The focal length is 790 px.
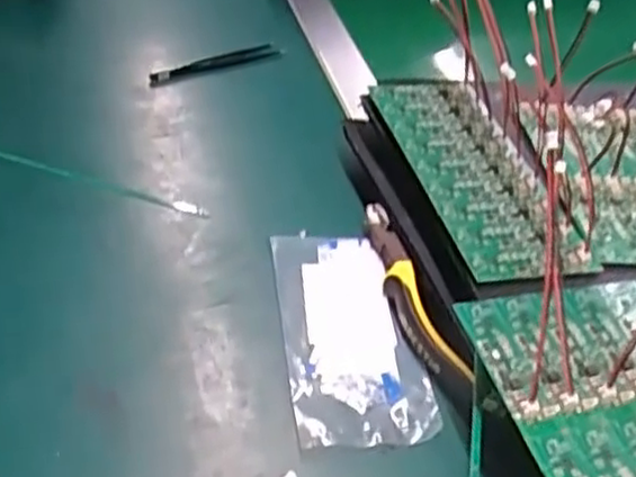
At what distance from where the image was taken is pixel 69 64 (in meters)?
0.71

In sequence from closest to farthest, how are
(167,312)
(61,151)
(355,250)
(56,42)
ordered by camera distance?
(167,312), (355,250), (61,151), (56,42)

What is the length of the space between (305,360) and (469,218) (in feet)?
0.43

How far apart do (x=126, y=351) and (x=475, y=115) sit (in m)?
0.28

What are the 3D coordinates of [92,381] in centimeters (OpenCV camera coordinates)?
(-12.4, 7.9, 43.5)

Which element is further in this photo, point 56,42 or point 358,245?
point 56,42

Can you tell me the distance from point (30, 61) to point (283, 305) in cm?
38.0

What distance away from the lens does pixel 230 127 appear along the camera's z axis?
62.2 cm

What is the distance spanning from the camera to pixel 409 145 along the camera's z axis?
0.53 meters

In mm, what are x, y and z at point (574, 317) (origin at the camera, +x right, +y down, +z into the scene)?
(140, 43, 431)

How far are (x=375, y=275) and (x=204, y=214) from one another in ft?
0.41

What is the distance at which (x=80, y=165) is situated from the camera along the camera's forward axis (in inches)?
22.50

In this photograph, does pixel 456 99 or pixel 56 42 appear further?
pixel 56 42

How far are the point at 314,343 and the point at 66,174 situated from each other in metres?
0.23

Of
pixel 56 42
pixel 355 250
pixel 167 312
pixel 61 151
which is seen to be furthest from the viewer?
pixel 56 42

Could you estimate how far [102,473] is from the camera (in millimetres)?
400

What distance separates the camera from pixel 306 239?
0.53m

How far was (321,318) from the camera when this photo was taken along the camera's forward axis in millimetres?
476

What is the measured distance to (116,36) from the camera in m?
0.74

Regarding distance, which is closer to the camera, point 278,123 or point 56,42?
point 278,123

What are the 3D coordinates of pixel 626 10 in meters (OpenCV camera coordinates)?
(0.398, -0.294, 1.020)

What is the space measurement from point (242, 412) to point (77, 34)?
1.543 feet

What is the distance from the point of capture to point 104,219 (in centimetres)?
53.3
